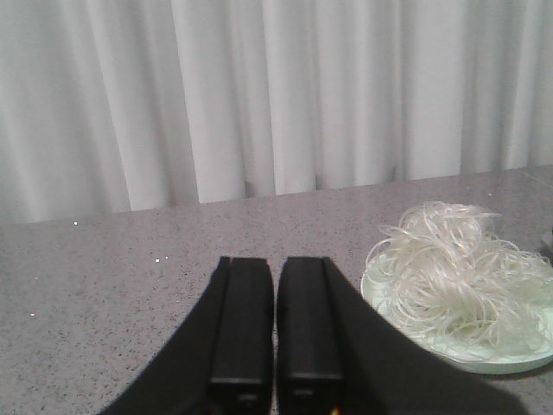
Q: Depth to the point at (381, 34), please. Measure in meters. Reply in plain English.
A: Roughly 0.652m.
Q: Compare the depth of the point at (29, 333) and the point at (97, 252). Which is farther? Reply in plain English.
A: I'd go with the point at (97, 252).
Q: Looking at this photo, would you say the point at (88, 169) is nearer to the camera than the point at (316, 247)? (Y/N)
A: N
Q: does the point at (498, 123) sit further than 0.3m away from the lens
(Y/N)
A: Y
Q: The point at (497, 341) — depth? Measure in meters. Reply in plain English.
A: Depth: 0.328m.
Q: Estimate the real-world distance between the point at (381, 34) and the point at (498, 123). Measure in meters. Reply in plain English.
A: Just about 0.262m.
